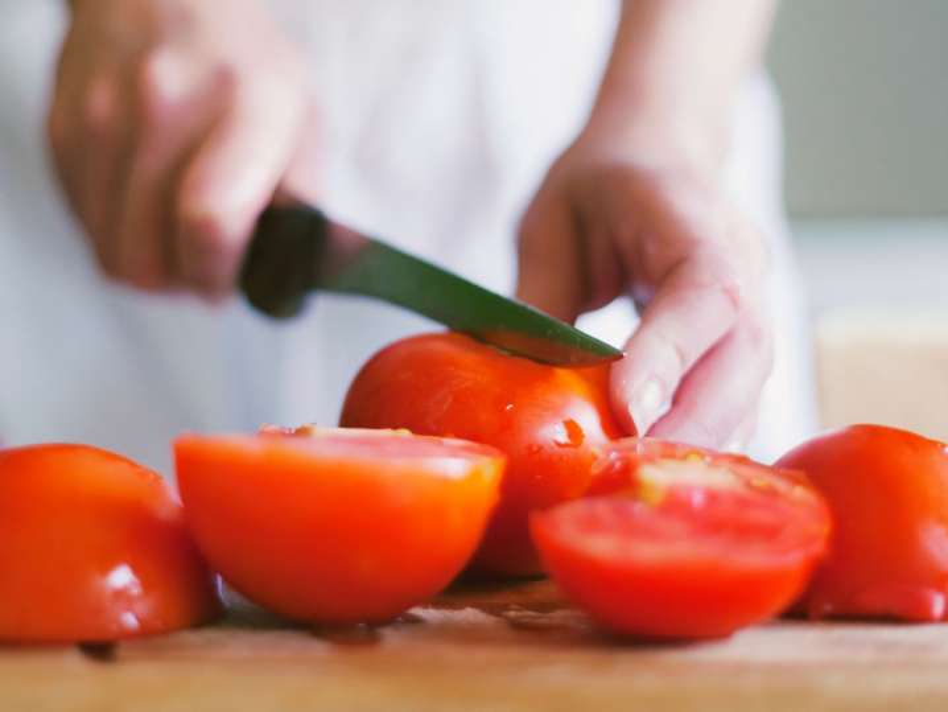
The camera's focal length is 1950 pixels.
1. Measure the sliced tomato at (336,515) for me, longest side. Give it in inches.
Around 2.5 inches, longest side.
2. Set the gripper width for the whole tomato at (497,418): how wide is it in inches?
Around 2.3 inches across.
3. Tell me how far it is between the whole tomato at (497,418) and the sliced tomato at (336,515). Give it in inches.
Roughly 2.5 inches.
